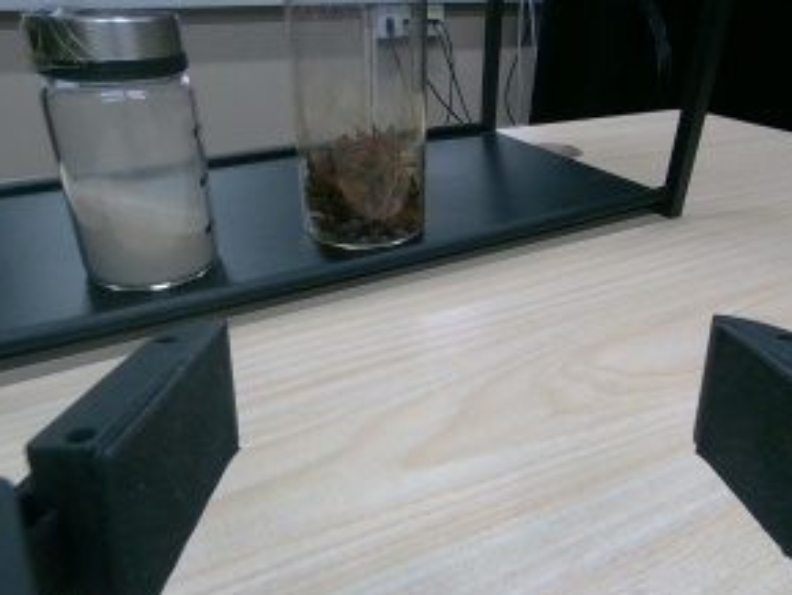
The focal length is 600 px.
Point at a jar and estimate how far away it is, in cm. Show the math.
Pixel: (110, 64)
Opposite edges: (97, 11), (161, 286)
Span in the image = √((161 - 97)² + (286 - 11)²) = 282 px
Physical span ≈ 10.7 cm
Depth = focal length · physical span / span in the image = 600 · 10.7 / 282 = 22.8 cm
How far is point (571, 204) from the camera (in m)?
0.355
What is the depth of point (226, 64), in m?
1.480
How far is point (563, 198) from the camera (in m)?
0.361
